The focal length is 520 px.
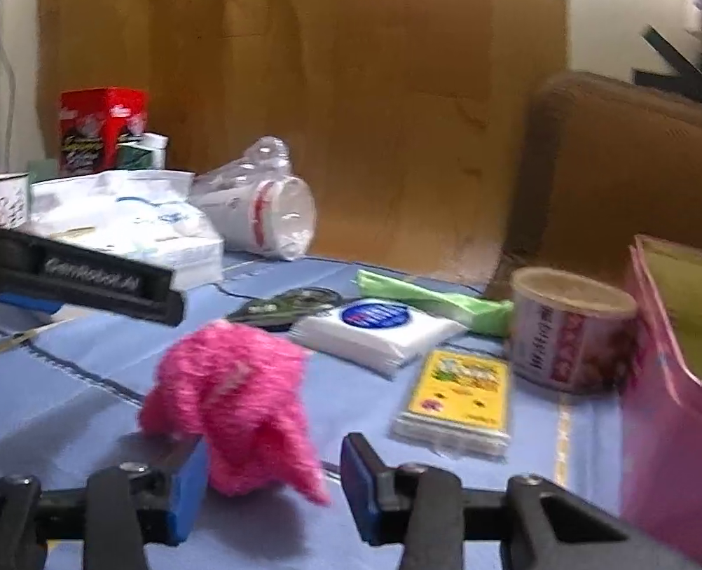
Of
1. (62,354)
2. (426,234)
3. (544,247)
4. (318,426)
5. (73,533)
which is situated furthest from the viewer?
(426,234)

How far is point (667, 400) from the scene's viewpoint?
0.165 m

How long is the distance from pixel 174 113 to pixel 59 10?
283 mm

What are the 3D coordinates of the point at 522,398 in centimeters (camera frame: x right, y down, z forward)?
(9.7, 6.1, 27.7)

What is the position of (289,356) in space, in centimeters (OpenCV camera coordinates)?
(-2.3, 2.7, 19.7)

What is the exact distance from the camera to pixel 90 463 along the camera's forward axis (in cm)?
18.9

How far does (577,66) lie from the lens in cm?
48.4

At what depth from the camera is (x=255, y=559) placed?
156 millimetres

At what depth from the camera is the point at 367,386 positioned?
27.6cm

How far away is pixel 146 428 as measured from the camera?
213 mm

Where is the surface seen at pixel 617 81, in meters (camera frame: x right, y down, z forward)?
(0.285, -0.214, 0.468)

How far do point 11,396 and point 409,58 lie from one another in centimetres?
49.9

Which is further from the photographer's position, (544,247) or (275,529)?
(544,247)

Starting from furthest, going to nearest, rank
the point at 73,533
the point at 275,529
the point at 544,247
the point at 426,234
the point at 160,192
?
the point at 426,234 → the point at 544,247 → the point at 160,192 → the point at 275,529 → the point at 73,533

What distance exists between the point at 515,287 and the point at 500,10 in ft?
1.145

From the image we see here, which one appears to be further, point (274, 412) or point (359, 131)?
point (359, 131)

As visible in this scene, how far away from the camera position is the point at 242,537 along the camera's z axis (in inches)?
6.49

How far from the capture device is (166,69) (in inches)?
24.65

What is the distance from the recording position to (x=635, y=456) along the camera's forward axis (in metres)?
0.190

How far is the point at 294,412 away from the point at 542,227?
0.403 meters

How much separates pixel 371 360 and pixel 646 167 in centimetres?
36.1

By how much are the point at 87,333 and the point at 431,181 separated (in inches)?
15.56

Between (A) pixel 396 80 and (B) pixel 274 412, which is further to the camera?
(A) pixel 396 80
